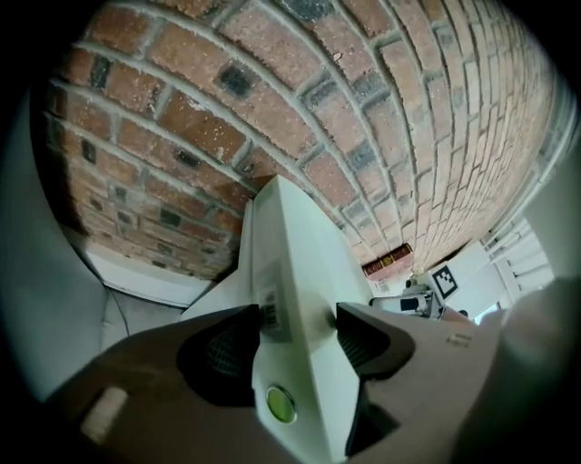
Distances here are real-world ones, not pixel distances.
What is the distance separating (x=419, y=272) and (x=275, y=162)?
1072 mm

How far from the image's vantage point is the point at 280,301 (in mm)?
85

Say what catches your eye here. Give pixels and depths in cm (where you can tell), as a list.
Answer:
- round green button (280, 404)
- barcode sticker (270, 312): 8.7 cm

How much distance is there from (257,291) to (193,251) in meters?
0.285

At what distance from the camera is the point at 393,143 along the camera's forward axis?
16.0 cm

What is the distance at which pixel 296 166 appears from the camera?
0.178 m

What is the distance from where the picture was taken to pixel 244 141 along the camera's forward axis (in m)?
0.140

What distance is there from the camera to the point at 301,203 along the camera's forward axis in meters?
0.141

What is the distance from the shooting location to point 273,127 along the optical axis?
0.133 metres

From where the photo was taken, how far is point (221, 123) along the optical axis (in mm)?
117

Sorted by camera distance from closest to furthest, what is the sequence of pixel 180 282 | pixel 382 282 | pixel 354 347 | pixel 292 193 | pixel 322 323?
1. pixel 354 347
2. pixel 322 323
3. pixel 292 193
4. pixel 180 282
5. pixel 382 282

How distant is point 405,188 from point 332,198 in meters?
0.171

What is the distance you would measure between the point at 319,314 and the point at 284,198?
0.335ft

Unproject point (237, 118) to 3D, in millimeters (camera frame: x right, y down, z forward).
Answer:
(-62, -129, 117)

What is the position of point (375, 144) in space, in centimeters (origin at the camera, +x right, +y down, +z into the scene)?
(11.9, -13.3, 16.1)

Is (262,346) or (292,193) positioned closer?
(262,346)

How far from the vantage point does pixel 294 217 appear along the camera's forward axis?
0.399 feet

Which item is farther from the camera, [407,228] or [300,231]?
[407,228]
